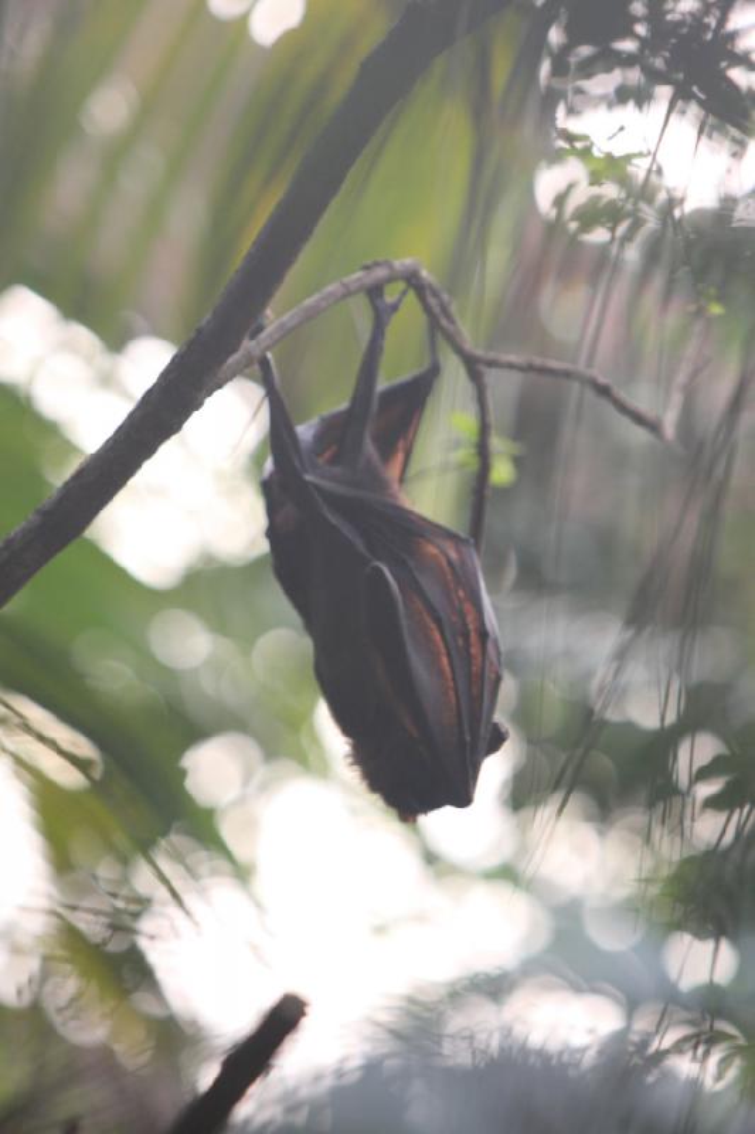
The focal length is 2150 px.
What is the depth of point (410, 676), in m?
1.136
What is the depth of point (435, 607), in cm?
115.4
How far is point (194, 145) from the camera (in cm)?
111.6
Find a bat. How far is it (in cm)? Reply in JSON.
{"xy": [383, 590], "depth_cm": 113.6}
